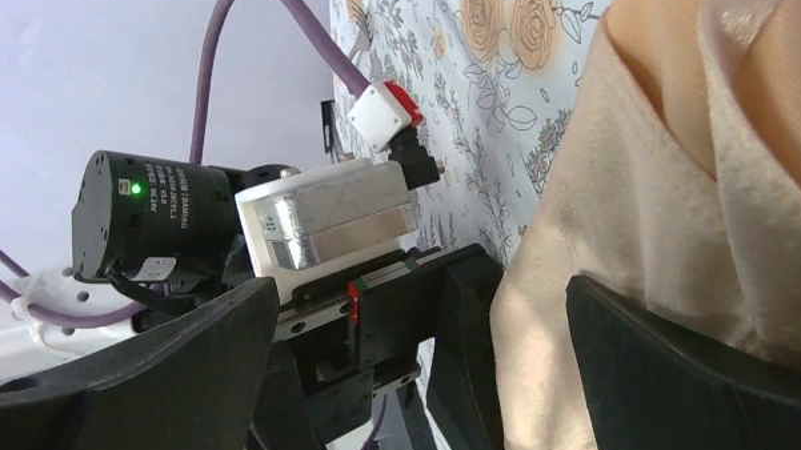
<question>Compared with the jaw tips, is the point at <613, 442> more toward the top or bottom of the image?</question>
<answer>bottom</answer>
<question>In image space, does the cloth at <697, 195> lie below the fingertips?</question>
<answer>no</answer>
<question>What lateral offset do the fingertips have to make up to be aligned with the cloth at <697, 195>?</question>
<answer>right: 0.047 metres</answer>
